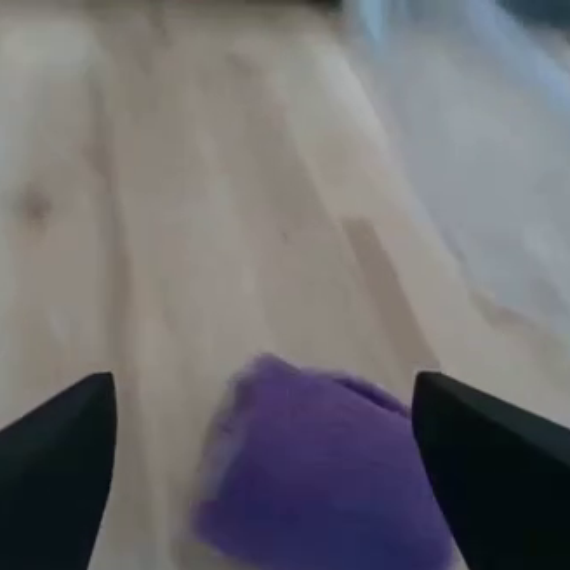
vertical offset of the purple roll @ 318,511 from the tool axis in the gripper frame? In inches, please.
Down by 1.3 inches
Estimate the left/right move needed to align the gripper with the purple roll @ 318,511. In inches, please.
Right by 0.5 inches
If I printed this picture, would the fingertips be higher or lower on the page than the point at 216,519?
Higher
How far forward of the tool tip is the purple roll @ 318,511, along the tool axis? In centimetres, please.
0.9 centimetres
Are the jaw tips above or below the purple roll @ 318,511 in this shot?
Above
